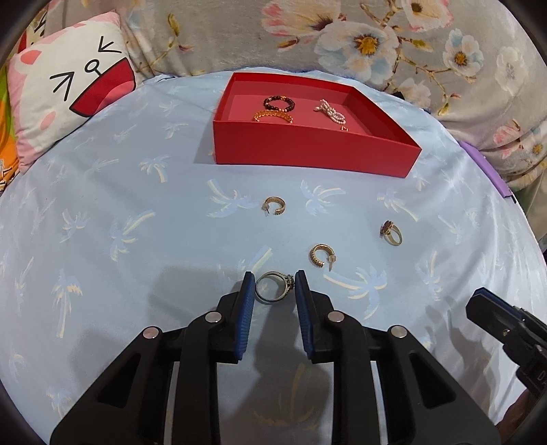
Operator: What depth would a depth sensor at the camera report for the pale blue palm-print cloth at (x=103, y=205)? Tell me briefly.
Robot: Looks like 6.0 inches.
Operator: The dark red stone at (x=387, y=227) — depth? Tell me briefly.
Robot: 6.7 inches.
Operator: Relative to the open red box at (x=308, y=151), how far back does the point at (x=183, y=88) sit? Tell me briefly.
Robot: By about 5.3 inches.
Operator: Taking depth into account, what's the distance between the open red box at (x=308, y=151) and the dark red stone at (x=387, y=227)? Tell me briefly.
Robot: Approximately 4.2 inches.
Operator: Tell me the distance between the point at (x=407, y=224) and the point at (x=379, y=194). Tell me briefly.
Robot: Somewhere around 1.8 inches.
Operator: Tell me the distance from the viewpoint to the point at (x=407, y=224). Tell me briefly.
Robot: Estimated at 7.2 inches.
